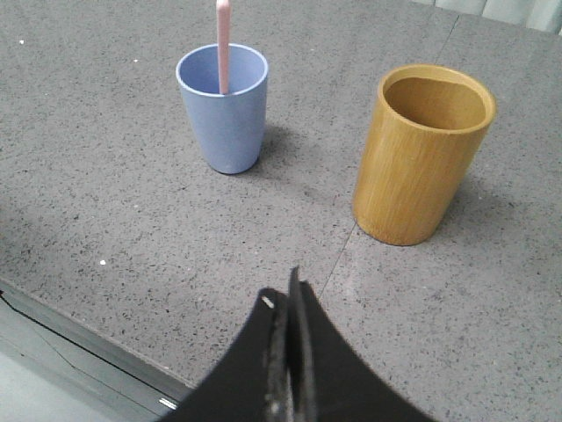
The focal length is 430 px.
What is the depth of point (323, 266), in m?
0.367
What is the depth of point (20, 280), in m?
0.356
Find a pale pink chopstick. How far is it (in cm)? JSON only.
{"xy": [225, 24], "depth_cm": 27.3}
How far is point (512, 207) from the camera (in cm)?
41.2
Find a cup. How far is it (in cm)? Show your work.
Pixel: (226, 122)
Edge pixels: (189, 118), (265, 97)
Size in the image = √((265 − 189)² + (118 − 97)²) = 79 px
Real size ≈ 7.0 cm
Depth = focal length × real size ÷ size in the image = 430 × 7.0 ÷ 79 = 38.1 cm
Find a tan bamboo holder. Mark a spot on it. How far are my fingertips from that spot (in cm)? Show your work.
Where the fingertips would meet: at (289, 319), depth ≈ 11.7 cm
Tan bamboo holder: at (434, 113), depth ≈ 35.5 cm
Forward = object depth − fingertip depth = 35.5 − 11.7 = 23.8 cm
Right of the fingertips ≈ 12.4 cm
Down from the fingertips ≈ -10.3 cm
Straight-line distance = √(forward² + right² + down²) = √(23.8² + 12.4² + (-10.3)²) = 28.7 cm
